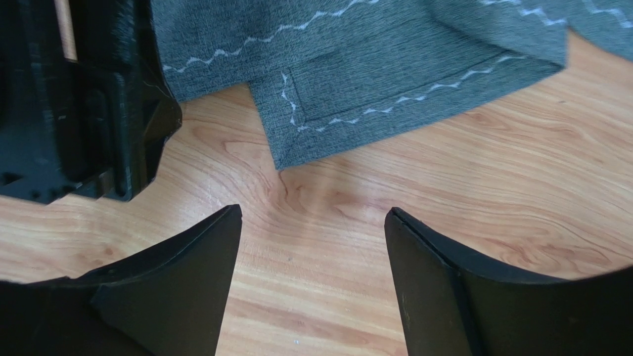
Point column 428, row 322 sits 9.3cm from the camera.
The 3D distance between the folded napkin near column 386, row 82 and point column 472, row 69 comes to 5.6cm.
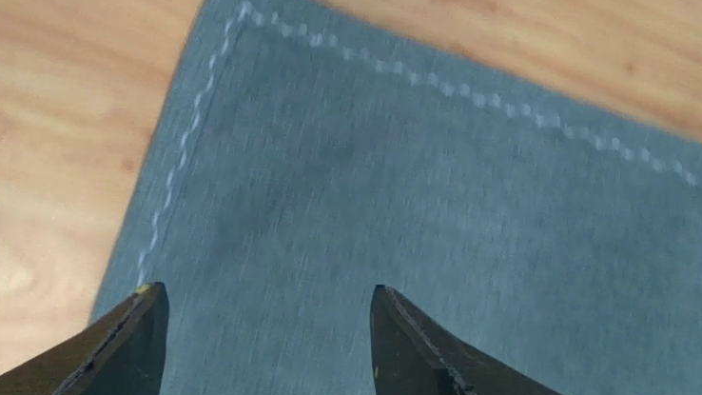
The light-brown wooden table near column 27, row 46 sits 30.7cm from the camera.
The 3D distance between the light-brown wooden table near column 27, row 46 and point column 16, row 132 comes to 4.6cm.
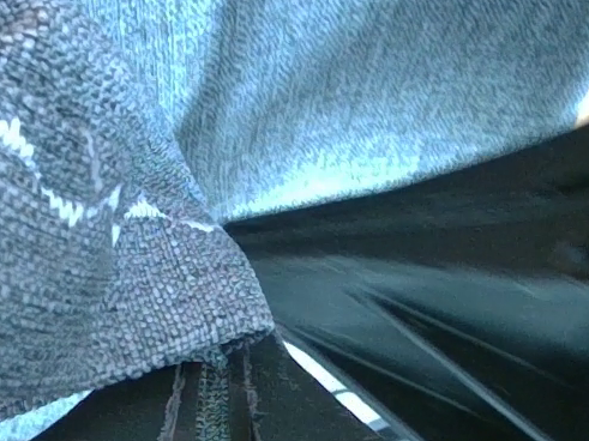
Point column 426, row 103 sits 19.4cm from the camera.
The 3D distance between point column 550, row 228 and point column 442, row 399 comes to 5.2cm.
